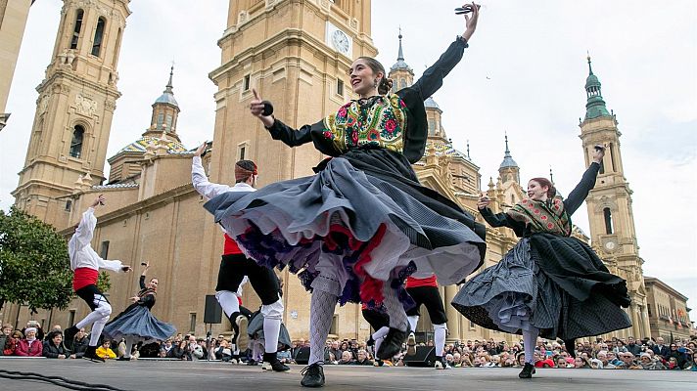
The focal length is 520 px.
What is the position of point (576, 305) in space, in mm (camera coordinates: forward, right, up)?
(4992, 2206, -1067)

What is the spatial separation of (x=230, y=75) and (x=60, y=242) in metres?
12.7

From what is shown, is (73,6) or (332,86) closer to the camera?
(332,86)

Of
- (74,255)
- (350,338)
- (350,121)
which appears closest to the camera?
(350,121)

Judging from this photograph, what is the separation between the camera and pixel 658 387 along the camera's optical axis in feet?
12.2

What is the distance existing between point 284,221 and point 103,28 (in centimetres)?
4962

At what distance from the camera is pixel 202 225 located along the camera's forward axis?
25141mm

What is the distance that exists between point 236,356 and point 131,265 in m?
23.8

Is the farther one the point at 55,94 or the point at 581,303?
the point at 55,94

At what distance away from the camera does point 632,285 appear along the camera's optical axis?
188 feet

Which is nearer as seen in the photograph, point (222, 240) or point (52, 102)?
point (222, 240)

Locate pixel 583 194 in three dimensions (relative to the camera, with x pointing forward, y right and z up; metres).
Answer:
(6.01, 2.75, 0.02)

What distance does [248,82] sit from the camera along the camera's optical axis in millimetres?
23594

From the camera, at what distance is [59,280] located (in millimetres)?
25000

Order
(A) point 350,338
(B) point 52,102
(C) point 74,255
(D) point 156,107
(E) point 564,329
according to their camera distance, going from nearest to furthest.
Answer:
(E) point 564,329 → (C) point 74,255 → (A) point 350,338 → (B) point 52,102 → (D) point 156,107

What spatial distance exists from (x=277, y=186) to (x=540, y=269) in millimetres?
3213

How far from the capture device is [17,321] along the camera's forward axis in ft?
116

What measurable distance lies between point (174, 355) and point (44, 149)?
32524 millimetres

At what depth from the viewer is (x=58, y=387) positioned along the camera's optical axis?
8.08 ft

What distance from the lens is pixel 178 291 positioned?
82.4 ft

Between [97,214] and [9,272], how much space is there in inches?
518

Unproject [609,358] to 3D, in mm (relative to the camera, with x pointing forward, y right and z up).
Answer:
(15477, 7839, -4897)

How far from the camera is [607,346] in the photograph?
65.7 feet
